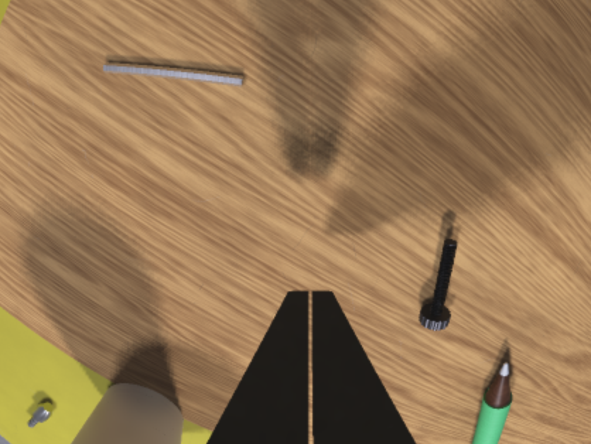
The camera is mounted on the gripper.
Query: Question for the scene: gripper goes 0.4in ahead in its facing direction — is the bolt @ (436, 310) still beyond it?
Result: yep
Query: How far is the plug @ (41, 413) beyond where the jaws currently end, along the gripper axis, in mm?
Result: 16mm
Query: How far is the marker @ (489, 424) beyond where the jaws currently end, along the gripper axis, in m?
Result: 0.014m
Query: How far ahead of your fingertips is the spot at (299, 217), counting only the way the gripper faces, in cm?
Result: 3.2cm
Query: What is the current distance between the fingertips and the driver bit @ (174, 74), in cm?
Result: 9.2cm
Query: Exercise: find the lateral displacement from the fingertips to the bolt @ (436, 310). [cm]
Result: right by 5.5cm
